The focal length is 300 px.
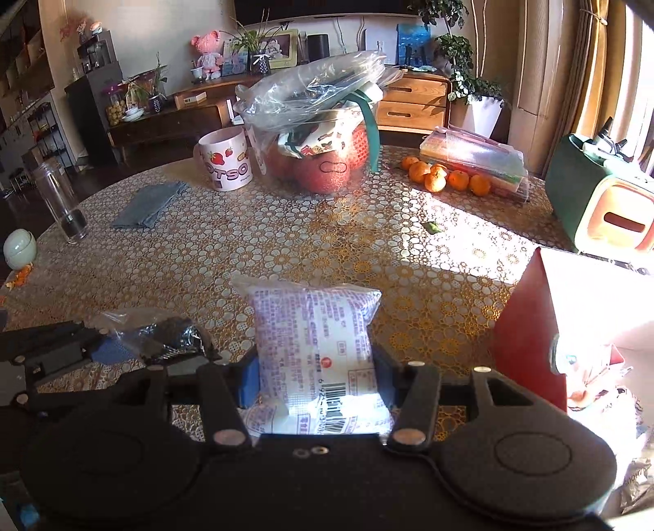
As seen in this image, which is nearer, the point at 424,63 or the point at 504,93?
the point at 504,93

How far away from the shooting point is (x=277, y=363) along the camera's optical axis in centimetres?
11.7

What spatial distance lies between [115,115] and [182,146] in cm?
77.3

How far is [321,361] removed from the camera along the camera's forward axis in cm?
11.8

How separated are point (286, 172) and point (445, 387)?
0.421 metres

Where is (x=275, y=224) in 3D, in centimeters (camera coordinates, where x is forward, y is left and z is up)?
(42.5, 6.4, 7.8)

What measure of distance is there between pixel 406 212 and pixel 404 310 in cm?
17.7

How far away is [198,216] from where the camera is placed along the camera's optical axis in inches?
18.11

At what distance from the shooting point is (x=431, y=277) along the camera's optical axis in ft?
1.095

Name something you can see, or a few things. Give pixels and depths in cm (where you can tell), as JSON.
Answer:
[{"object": "red box", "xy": [527, 327], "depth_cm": 19.6}, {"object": "clear tumbler", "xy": [61, 201]}, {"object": "barcode", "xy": [333, 407], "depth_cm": 11.3}, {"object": "round table", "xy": [286, 253], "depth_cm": 38.0}]

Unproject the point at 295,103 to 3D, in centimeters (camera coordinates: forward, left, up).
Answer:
(38.3, 3.6, 25.0)

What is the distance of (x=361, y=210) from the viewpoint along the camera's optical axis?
429 millimetres

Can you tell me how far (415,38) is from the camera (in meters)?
1.314

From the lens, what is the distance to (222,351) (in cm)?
28.8

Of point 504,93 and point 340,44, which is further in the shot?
point 340,44

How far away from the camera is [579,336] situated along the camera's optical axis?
143 mm

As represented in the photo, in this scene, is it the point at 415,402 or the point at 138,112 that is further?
the point at 138,112

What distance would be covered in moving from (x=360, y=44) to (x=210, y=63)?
1029mm
